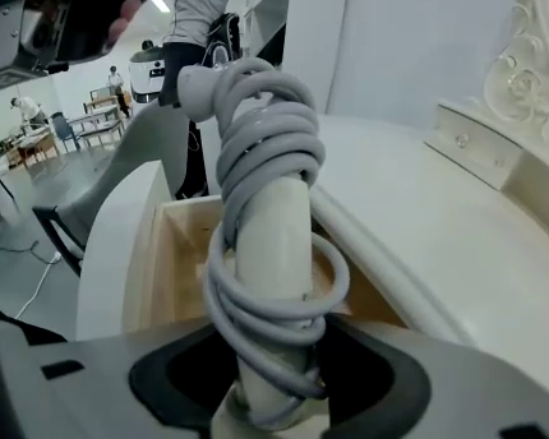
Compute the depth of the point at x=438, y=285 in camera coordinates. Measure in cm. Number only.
8
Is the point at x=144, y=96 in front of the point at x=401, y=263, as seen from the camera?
No.
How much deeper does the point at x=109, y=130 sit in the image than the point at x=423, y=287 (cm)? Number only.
170
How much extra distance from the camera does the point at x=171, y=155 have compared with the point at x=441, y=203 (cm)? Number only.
29
